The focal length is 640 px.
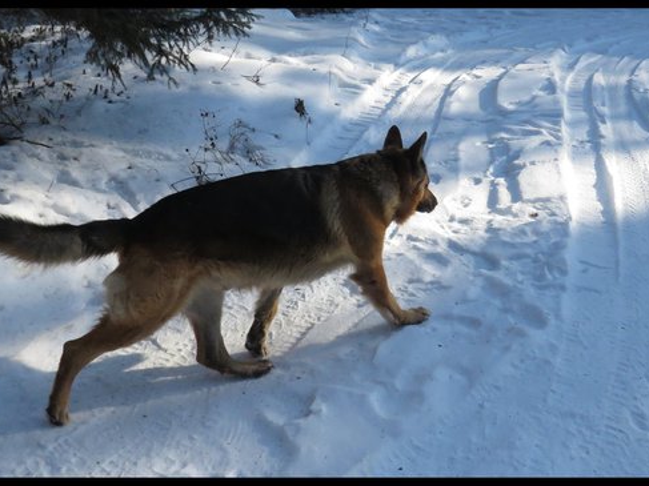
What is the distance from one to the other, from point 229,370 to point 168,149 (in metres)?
3.62

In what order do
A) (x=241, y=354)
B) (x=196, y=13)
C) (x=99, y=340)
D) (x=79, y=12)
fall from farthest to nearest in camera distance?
(x=196, y=13) → (x=79, y=12) → (x=241, y=354) → (x=99, y=340)

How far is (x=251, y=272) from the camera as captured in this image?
4109mm

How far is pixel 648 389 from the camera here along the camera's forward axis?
12.2ft

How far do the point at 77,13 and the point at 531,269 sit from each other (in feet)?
15.1

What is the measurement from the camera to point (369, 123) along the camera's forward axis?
8.24 m

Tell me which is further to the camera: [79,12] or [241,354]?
[79,12]

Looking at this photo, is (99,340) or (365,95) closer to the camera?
(99,340)

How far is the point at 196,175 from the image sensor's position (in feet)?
22.2

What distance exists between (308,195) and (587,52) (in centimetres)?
849

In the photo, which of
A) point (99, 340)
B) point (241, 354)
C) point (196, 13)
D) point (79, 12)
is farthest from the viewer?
point (196, 13)

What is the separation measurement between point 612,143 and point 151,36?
17.0 feet

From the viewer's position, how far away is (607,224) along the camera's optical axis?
5623 millimetres

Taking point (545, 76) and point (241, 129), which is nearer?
point (241, 129)

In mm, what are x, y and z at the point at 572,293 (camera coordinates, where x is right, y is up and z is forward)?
(1856, -380, 4701)

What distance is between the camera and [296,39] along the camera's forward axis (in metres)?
11.1

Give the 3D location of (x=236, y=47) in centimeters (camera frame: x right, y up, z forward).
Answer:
(-135, 302, 996)

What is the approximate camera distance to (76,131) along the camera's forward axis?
7318mm

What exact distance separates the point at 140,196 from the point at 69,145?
128 cm

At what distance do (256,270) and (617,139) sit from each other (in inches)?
202

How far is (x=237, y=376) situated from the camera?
432 cm

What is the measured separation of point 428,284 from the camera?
5.15 meters

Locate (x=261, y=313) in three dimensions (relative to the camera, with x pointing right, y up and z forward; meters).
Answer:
(-0.45, -0.51, 4.68)
